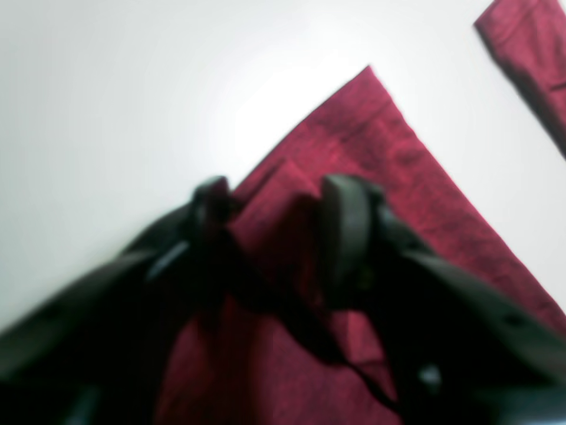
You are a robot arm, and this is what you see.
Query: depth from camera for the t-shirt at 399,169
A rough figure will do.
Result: I'd say 16 centimetres.
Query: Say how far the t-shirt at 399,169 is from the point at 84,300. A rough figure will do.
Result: Estimated: 14 centimetres.
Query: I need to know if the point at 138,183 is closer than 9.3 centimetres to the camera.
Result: No.
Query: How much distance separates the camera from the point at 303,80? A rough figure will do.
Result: 16 centimetres, roughly.
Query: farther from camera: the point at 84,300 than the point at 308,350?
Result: No.
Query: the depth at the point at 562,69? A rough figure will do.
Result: 23 centimetres, roughly.
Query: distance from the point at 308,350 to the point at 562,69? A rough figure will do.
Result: About 26 centimetres apart.
